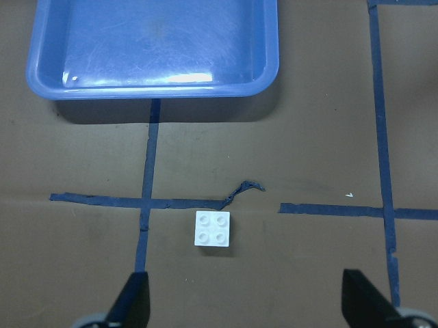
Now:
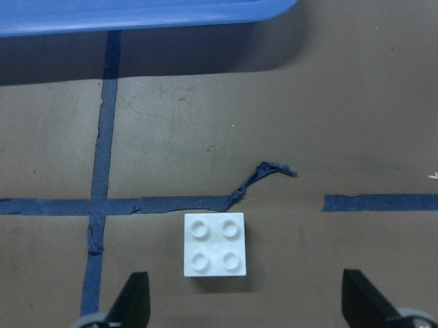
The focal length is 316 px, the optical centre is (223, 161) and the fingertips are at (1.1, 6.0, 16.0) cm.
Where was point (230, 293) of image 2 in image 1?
[220, 256]
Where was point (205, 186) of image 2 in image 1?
[209, 194]
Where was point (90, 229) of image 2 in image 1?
[141, 216]
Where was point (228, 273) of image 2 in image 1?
[218, 245]
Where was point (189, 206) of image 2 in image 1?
[200, 205]
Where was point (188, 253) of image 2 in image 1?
[197, 232]
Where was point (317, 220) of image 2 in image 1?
[274, 218]
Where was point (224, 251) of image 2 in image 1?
[217, 232]
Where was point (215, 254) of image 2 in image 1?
[212, 234]
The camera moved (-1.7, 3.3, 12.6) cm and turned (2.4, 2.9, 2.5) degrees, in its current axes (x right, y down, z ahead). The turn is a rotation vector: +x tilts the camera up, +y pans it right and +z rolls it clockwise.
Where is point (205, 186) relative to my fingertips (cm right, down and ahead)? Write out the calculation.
Match in image 1: (209, 194)
Lens distortion: small
Without the rotation = (209, 194) rotated by (-2.4, -2.9, -2.5) degrees = (195, 209)
Parallax in y = 209 - 186 = 23 px
Pixels from centre = 209 - 161 = 48 px
Depth = (focal length * move down - pixels from centre * move ahead) / parallax = (316 * 3.3 - 48 * 12.6) / 23 = (1042.8 - 604.8) / 23 = 438 / 23 = 19.0 cm
Right of the camera = (x - centre x) * depth / focal length = (205 - 223) * 19.0 / 316 = -1.1 cm
Down from the camera = (y - centre y) * depth / focal length = (186 - 161) * 19.0 / 316 = 1.5 cm
From the fingertips = (right, down, depth) - fingertips = (-1.1, 1.5, 19.0) - (1.1, 6.0, 16.0) = (-2.2, -4.5, 3.0) cm
Between the fingers? no
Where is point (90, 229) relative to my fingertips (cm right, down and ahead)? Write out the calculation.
Match in image 1: (141, 216)
Lens distortion: small
Without the rotation = (141, 216) rotated by (-2.4, -2.9, -2.5) degrees = (126, 235)
Parallax in x = 126 - 90 = 36 px
Pixels from centre = 126 - 223 = -97 px
Depth = (focal length * move right - pixels from centre * move ahead) / parallax = (316 * (-1.7) - (-97) * 12.6) / 36 = (-537.2 - (-1222.2)) / 36 = 685 / 36 = 19.0 cm
Right of the camera = (x - centre x) * depth / focal length = (90 - 223) * 19.0 / 316 = -8.0 cm
Down from the camera = (y - centre y) * depth / focal length = (229 - 161) * 19.0 / 316 = 4.1 cm
From the fingertips = (right, down, depth) - fingertips = (-8.0, 4.1, 19.0) - (1.1, 6.0, 16.0) = (-9.1, -1.9, 3.0) cm
Between the fingers? no
